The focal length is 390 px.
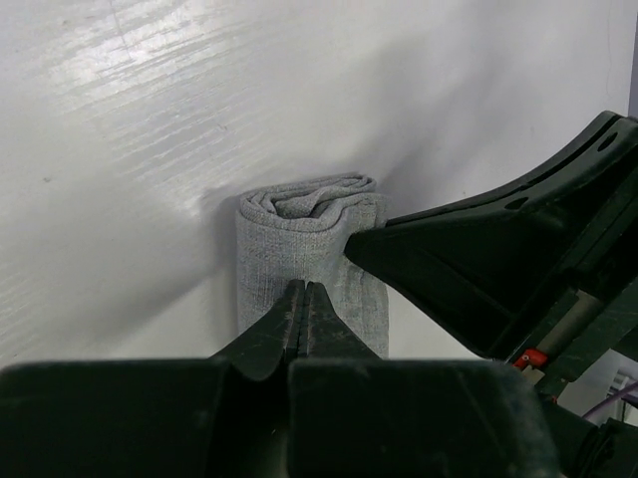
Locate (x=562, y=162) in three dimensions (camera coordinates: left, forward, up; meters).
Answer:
(-0.091, 0.145, 0.031)

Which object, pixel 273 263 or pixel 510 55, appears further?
pixel 510 55

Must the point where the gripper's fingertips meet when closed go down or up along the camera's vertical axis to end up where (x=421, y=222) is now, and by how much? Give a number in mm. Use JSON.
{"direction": "up", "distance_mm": 26}

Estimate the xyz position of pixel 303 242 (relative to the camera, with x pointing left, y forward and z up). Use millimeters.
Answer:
(7, 154, 1)

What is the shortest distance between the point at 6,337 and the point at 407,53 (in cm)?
21.4

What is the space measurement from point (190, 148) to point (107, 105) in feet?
0.102

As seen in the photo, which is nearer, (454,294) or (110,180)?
(110,180)

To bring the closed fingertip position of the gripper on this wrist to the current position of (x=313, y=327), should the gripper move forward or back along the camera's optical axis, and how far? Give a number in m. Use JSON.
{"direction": "back", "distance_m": 0.055}

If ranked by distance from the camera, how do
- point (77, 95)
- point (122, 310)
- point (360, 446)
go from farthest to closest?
1. point (122, 310)
2. point (77, 95)
3. point (360, 446)

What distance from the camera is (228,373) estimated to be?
3.9 centimetres

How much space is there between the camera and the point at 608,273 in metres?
0.130

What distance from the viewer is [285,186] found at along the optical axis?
0.578 feet

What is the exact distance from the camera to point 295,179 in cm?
18.2

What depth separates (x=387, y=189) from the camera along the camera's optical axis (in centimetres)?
22.1

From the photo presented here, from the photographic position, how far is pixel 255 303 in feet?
0.525

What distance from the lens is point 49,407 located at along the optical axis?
1.23 inches

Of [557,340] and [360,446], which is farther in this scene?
[557,340]

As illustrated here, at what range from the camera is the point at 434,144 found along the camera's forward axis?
23.6 cm

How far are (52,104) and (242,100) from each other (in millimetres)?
65

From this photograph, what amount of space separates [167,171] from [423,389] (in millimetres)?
138

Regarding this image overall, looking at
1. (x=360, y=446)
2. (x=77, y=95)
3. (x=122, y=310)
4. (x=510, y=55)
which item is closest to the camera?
(x=360, y=446)

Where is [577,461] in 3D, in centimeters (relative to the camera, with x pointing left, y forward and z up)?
(-24.7, 37.3, -21.0)

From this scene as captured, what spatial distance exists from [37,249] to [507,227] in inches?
6.52

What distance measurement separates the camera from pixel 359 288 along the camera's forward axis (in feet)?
0.656

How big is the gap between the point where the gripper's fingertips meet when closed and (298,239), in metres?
0.019

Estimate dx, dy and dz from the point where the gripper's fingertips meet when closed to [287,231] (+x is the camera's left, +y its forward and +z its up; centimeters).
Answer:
(0.7, 0.1, 2.1)
